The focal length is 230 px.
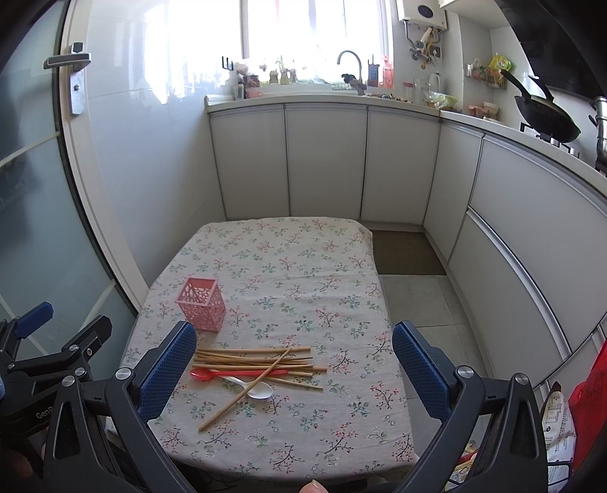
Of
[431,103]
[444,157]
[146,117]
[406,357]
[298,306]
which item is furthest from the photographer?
[431,103]

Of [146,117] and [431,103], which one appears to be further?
[431,103]

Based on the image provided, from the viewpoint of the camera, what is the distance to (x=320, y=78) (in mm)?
1291

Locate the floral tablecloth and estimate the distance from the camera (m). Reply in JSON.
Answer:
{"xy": [288, 266], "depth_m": 0.662}

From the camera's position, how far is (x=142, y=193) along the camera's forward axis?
64.9cm

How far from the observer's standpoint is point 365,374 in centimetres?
39.2

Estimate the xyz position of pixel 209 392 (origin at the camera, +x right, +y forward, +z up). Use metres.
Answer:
(-0.165, 0.368, -0.261)

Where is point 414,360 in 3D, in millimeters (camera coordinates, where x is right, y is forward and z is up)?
(52, 87, -46)

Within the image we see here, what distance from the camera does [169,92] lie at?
661mm

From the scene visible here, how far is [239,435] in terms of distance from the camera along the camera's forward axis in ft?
1.00

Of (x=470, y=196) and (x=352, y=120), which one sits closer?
(x=470, y=196)

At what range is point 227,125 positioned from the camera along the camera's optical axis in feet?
3.42

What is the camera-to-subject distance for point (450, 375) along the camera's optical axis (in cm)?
6.6

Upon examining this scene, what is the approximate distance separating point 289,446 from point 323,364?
0.18 meters

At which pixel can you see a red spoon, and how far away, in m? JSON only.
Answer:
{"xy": [228, 374], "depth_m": 0.389}

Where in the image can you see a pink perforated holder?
[202,303]

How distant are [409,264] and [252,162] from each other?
996mm

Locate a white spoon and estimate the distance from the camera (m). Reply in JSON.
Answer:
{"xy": [254, 389], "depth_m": 0.376}

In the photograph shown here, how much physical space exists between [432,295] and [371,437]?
830mm

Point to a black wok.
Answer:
(543, 114)

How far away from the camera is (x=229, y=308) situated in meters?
0.54

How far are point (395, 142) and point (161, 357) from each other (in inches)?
49.32
